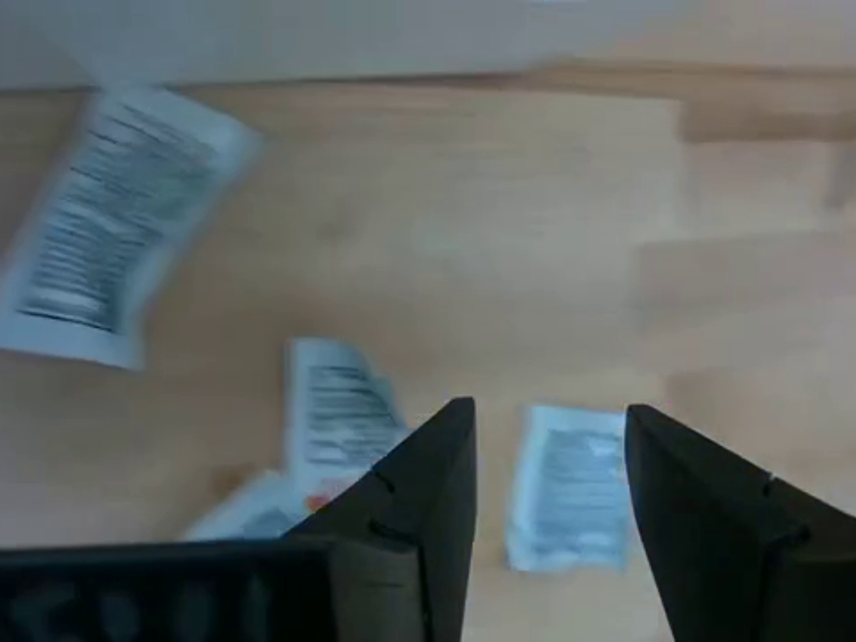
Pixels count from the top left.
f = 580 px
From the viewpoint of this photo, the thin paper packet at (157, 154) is 0.118 m away.
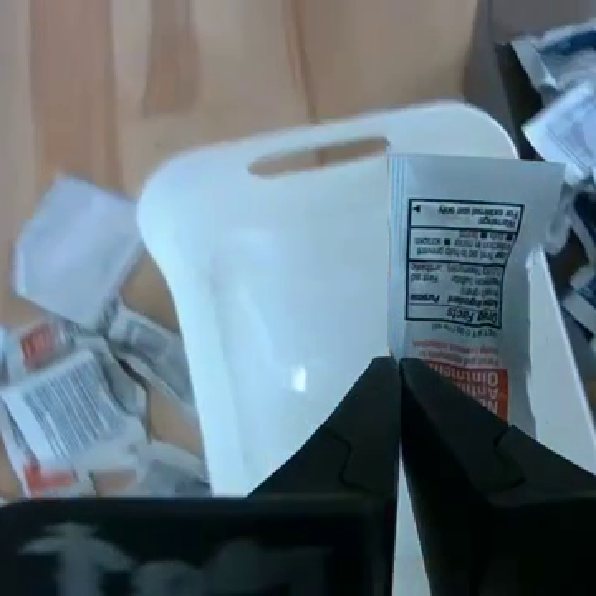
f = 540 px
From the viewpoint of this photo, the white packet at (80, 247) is 0.263 m away.
